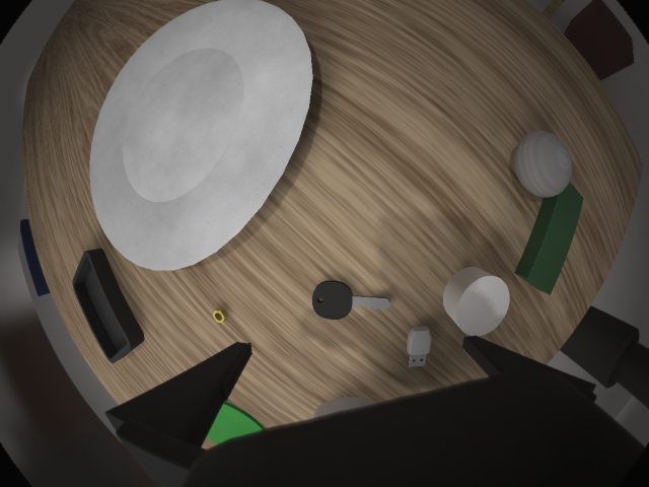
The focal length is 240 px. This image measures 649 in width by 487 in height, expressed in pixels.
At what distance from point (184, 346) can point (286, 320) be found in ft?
0.360

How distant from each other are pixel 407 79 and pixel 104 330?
399 millimetres

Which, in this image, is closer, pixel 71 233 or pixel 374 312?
pixel 374 312

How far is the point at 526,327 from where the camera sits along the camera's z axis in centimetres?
13.1

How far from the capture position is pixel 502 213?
0.127m

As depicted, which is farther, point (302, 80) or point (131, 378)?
point (131, 378)

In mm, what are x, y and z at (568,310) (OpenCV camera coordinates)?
(216, 60, 123)

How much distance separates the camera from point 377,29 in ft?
0.397

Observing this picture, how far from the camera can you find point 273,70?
12.4 centimetres

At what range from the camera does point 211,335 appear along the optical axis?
166 millimetres

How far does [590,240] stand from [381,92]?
0.726ft

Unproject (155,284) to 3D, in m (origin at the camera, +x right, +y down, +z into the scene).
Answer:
(-0.148, 0.036, 0.169)

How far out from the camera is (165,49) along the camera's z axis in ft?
0.439

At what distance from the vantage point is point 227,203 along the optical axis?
0.448ft

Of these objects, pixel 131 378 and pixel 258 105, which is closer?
pixel 258 105

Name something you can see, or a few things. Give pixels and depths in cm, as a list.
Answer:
- tray [99,308]: 18.8 cm
- key [342,300]: 14.4 cm
- nut [218,317]: 16.0 cm
- plate [199,131]: 14.4 cm
- USB stick [418,346]: 13.5 cm
- cylinder [476,300]: 11.3 cm

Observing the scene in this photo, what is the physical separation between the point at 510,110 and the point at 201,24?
26.4cm

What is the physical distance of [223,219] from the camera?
5.37 inches
